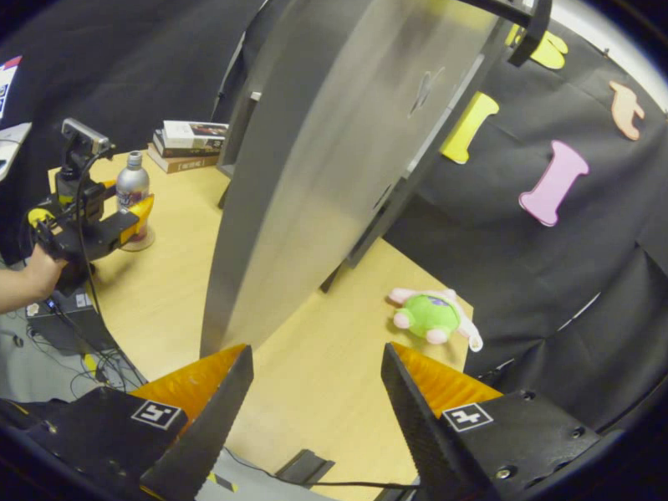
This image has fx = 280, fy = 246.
* **true distance point column 463, row 295 to point column 456, row 267:** 0.114 m.
* **point column 377, row 314 behind point column 299, row 322 (depth):** 0.087 m.
* **depth of point column 373, row 294:** 0.576 m.
* **point column 463, row 295 observed depth:** 0.768 m.
* **more distant of point column 456, row 267 / point column 344, row 305:** Point column 456, row 267.
* **point column 539, row 266 depth (from camera):** 0.609 m.
* **3D distance between point column 373, row 294 and point column 299, row 322:** 0.195 m.
